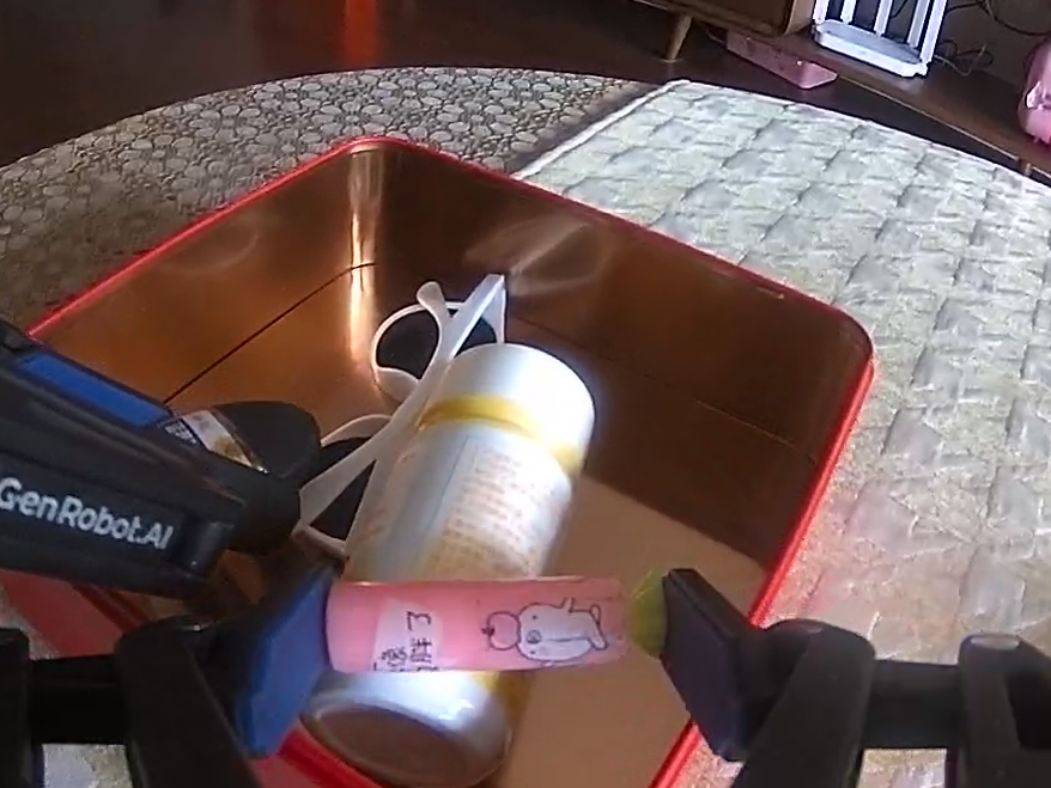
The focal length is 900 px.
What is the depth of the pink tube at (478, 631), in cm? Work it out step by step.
Actual span ≈ 1.4 cm
Edge pixels: (477, 582), (479, 671)
Span in the image = √((479 − 477)² + (671 − 582)²) = 89 px
Depth = focal length × actual span ÷ span in the image = 900 × 1.4 ÷ 89 = 14.2 cm
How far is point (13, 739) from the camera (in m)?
0.06
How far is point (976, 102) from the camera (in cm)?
149.5
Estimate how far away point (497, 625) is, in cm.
13.6
